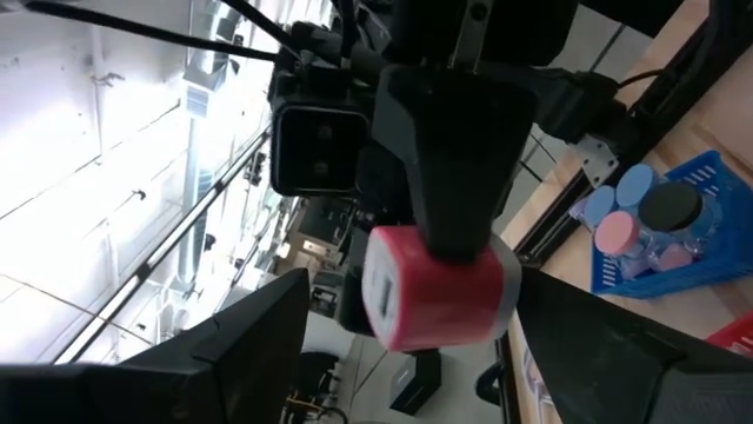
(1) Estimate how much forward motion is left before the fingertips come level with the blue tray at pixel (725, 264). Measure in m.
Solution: Estimated 0.187 m.
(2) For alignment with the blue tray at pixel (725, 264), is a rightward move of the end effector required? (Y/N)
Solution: Y.
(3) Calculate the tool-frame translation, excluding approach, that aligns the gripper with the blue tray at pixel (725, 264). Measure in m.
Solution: It's 0.278 m to the right and 0.091 m down.
